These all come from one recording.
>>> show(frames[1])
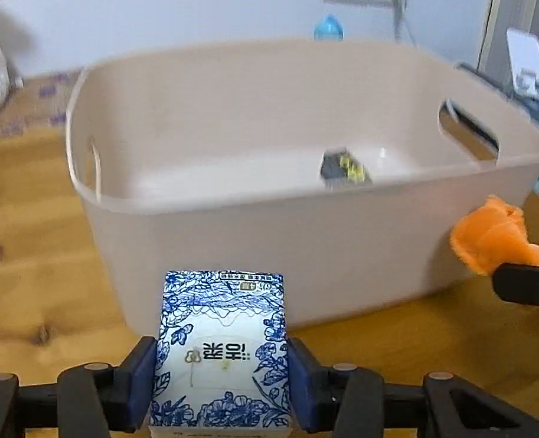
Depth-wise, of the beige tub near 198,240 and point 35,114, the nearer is the beige tub near 198,240.
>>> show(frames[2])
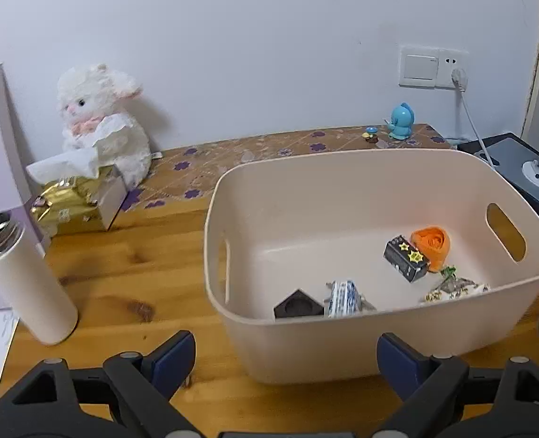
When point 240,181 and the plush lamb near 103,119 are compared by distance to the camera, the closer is point 240,181.
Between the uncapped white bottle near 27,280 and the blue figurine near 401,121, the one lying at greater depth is the blue figurine.
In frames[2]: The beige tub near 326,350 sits 0.230 m from the camera.
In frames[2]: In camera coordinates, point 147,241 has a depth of 0.463 m.
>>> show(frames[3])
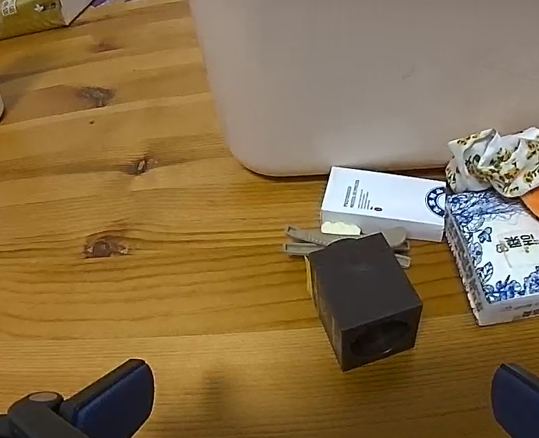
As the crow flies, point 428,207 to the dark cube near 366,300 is 0.074 m.
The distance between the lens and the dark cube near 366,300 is 0.184 m.
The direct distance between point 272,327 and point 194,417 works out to 0.051 m.
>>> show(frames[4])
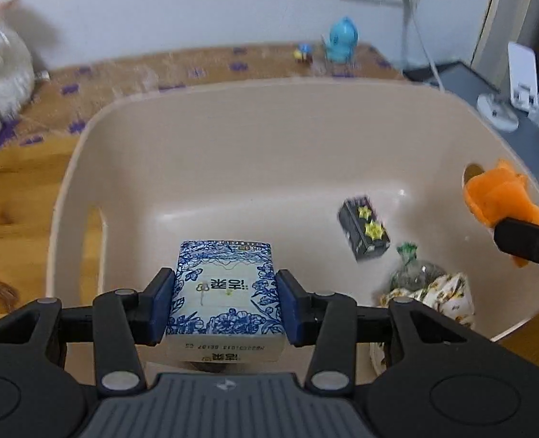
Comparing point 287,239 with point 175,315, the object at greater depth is point 287,239.
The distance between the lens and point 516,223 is 0.153 m.
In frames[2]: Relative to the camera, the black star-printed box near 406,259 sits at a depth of 0.361 m.
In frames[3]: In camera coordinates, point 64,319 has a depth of 0.232 m.
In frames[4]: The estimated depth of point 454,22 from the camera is 0.605 m.
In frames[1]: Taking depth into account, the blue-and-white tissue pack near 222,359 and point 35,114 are 0.474 m apart.
